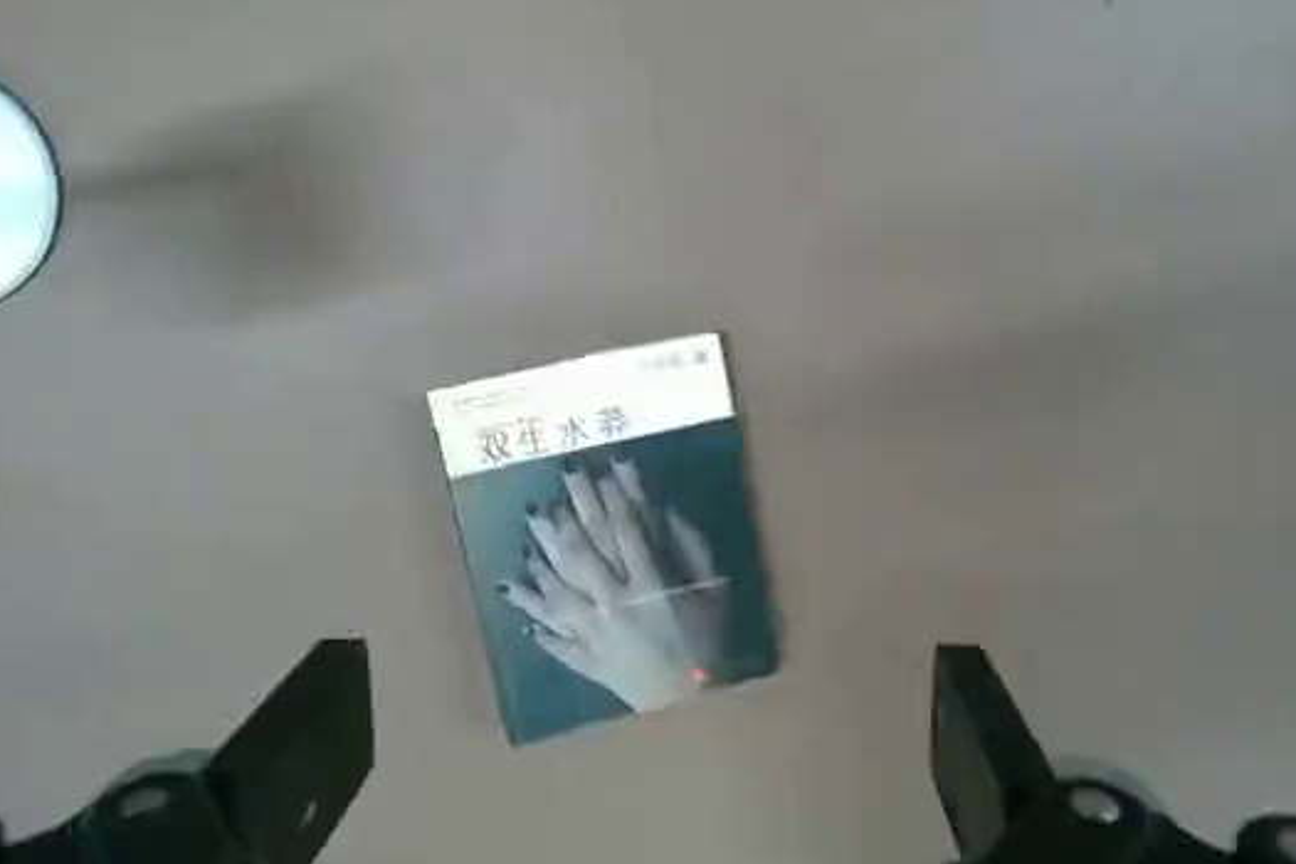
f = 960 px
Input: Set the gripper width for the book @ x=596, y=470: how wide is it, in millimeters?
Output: It's about 164 mm across.
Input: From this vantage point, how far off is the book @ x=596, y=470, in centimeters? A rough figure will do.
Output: Close to 54 cm.
